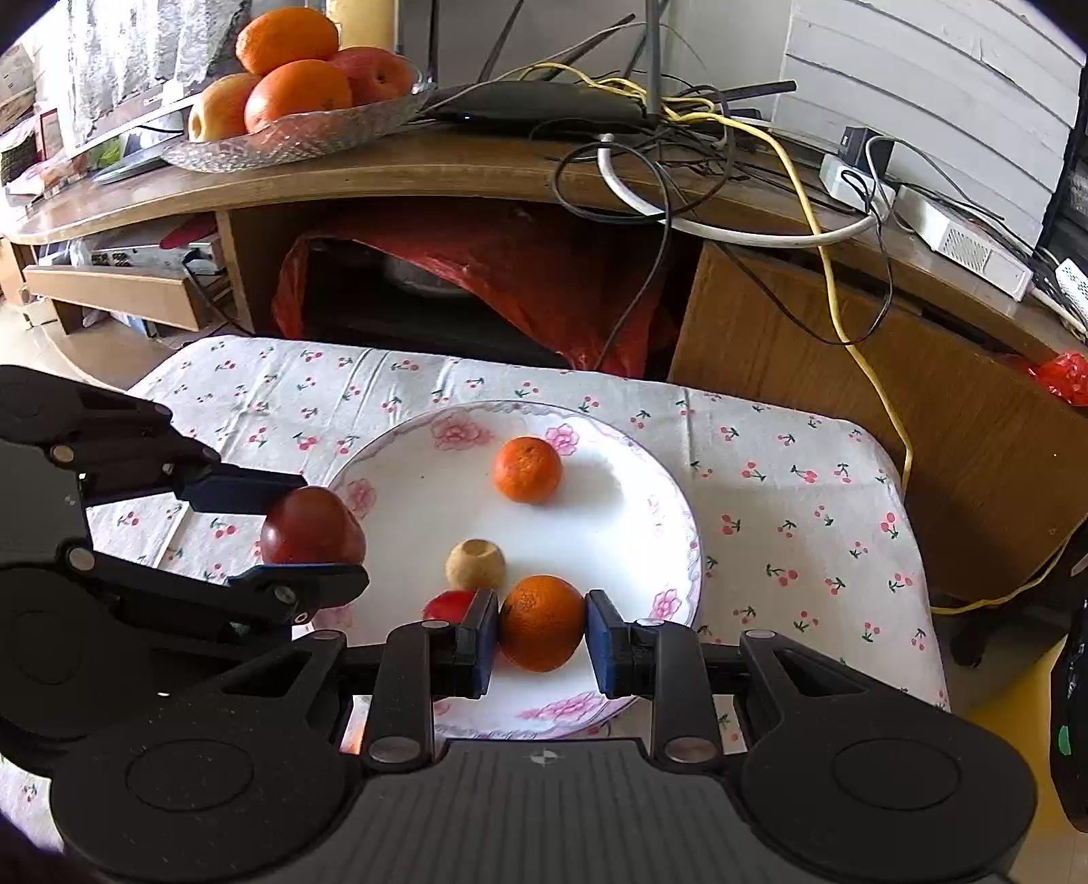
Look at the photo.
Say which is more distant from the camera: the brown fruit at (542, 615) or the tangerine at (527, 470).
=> tangerine
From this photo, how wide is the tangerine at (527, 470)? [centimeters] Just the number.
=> 3.4
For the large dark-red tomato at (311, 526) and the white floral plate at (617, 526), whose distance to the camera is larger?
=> white floral plate
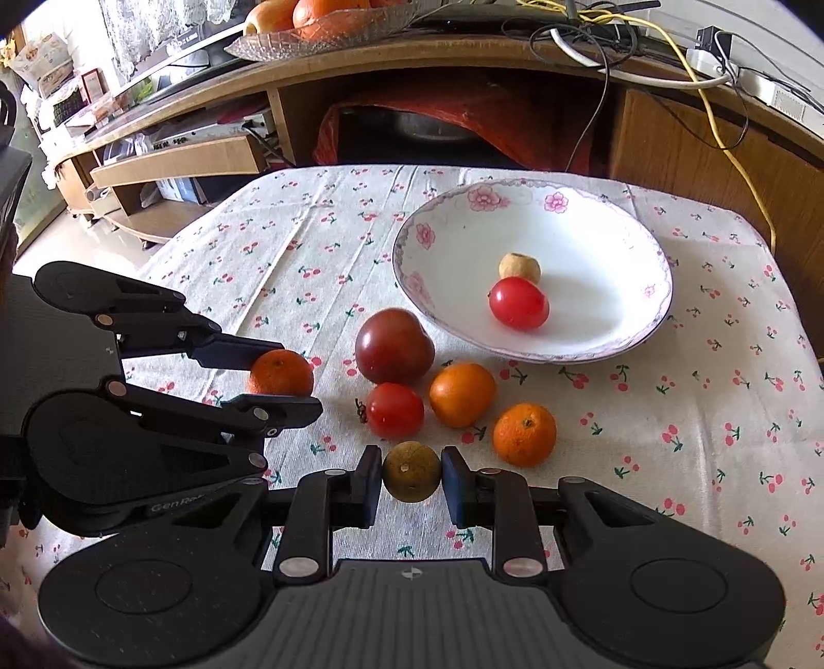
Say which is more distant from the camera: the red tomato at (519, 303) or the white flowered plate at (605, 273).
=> white flowered plate
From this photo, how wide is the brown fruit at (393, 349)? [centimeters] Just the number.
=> 4.0
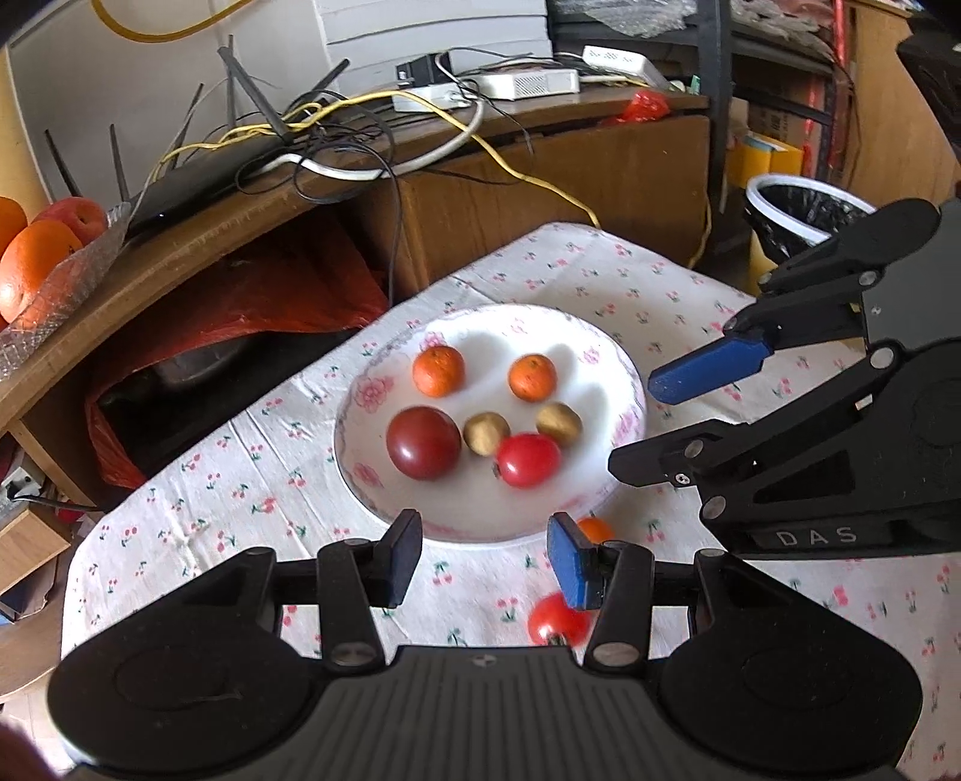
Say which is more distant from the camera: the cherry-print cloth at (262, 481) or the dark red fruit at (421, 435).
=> cherry-print cloth
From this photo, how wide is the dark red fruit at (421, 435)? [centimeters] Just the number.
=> 4.0
